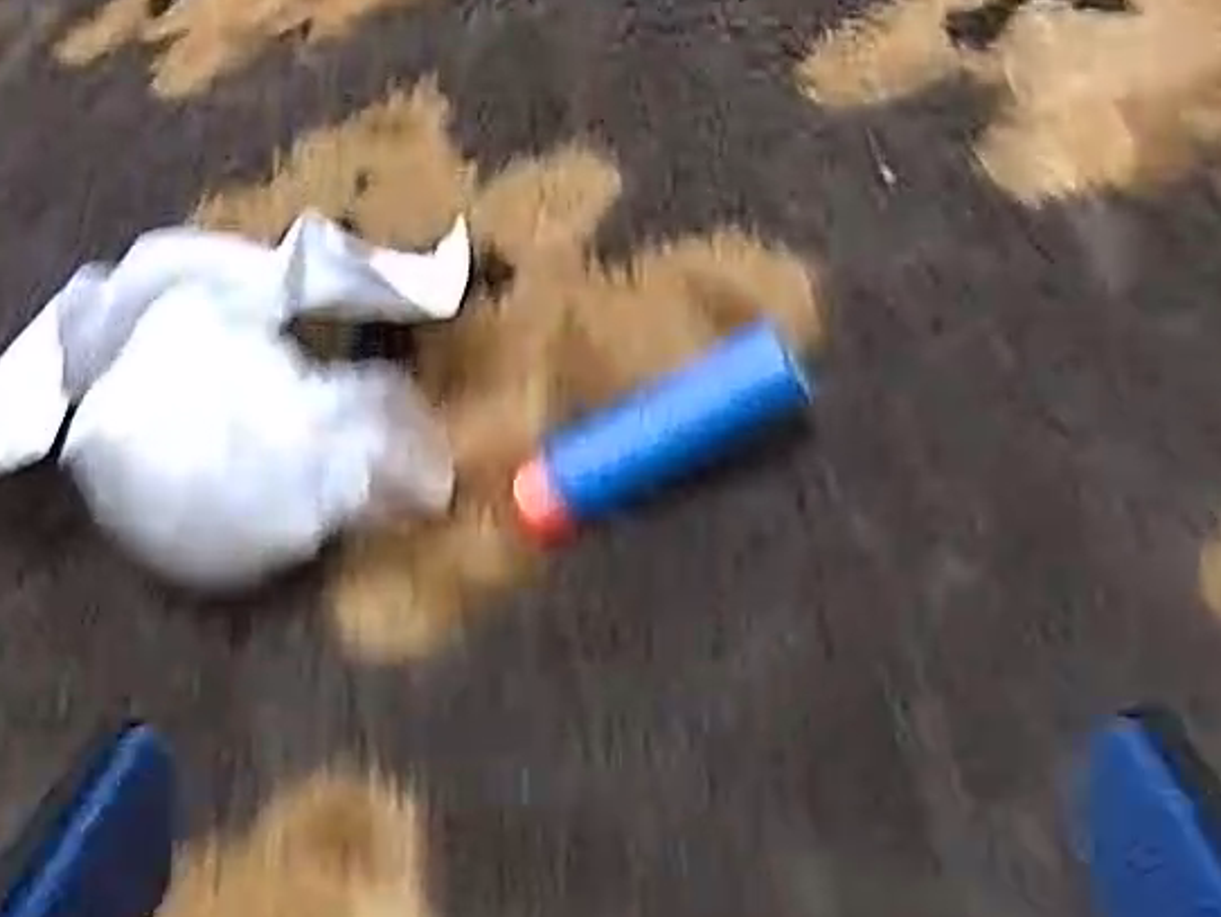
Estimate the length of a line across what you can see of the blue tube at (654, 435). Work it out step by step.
True span: about 4.1 cm
Edges: (539, 497), (796, 360)
Apparent span = sqrt((796 - 539)^2 + (497 - 360)^2) = 291 px
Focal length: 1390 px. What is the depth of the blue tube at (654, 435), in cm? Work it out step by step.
Depth = focal length * true span / apparent span = 1390 * 4.1 / 291 = 19.6 cm
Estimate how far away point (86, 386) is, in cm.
20.8
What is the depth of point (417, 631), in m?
0.20
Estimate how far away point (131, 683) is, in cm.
20.3
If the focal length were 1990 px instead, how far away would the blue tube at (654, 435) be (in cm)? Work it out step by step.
Depth = focal length * true span / apparent span = 1990 * 4.1 / 291 = 28.0 cm
